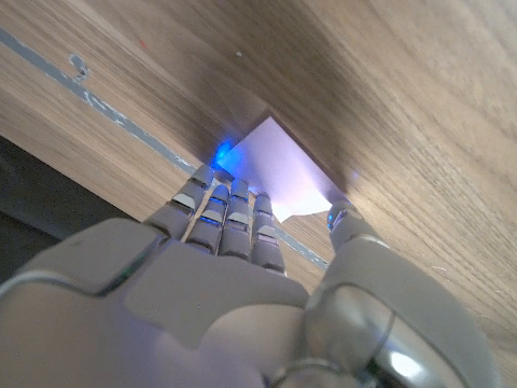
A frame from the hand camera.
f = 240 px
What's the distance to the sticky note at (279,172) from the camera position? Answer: 15.6 cm
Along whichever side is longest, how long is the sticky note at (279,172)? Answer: 7.1 cm
